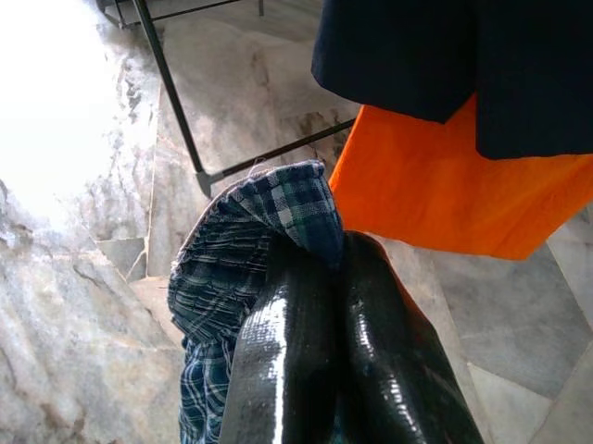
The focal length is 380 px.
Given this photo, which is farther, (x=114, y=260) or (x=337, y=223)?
(x=114, y=260)

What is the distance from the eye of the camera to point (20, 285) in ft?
2.35

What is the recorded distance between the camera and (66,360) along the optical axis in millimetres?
659

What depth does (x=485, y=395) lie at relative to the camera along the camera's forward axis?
2.324 feet

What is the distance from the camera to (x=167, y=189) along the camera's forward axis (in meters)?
0.86

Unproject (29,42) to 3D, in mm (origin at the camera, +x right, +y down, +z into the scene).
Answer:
(-765, -508, 1048)

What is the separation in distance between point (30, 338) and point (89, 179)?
355 mm

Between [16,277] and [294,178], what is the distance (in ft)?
2.84

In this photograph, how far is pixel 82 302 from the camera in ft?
2.34

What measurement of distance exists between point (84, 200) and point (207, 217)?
86.2 cm

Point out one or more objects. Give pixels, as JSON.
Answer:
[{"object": "orange cloth", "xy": [435, 195]}]

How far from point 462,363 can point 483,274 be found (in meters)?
0.22

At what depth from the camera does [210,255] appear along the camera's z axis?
0.10 m

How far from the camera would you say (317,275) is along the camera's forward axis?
69 millimetres

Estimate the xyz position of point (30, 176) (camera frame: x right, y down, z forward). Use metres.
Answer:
(-0.612, -0.102, 0.839)

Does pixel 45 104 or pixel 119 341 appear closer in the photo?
pixel 119 341

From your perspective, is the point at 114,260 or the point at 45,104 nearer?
the point at 114,260

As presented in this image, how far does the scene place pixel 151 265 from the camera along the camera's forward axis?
30.15 inches
